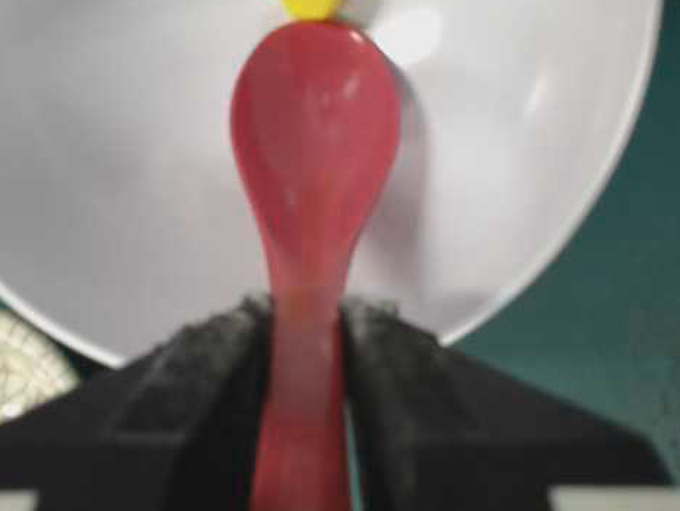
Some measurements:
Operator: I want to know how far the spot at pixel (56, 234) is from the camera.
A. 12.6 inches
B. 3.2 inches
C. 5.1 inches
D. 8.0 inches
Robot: D
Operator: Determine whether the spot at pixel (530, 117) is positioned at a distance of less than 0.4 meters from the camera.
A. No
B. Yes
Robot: B
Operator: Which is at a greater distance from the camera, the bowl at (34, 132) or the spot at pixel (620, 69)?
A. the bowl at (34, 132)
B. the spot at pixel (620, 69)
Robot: A
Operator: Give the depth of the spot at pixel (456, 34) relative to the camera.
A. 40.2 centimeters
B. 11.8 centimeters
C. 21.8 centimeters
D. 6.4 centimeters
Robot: C
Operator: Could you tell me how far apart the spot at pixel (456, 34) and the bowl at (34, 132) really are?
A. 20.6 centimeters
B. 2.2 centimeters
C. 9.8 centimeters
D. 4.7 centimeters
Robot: C
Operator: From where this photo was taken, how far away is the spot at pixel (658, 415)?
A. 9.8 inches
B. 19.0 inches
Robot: A
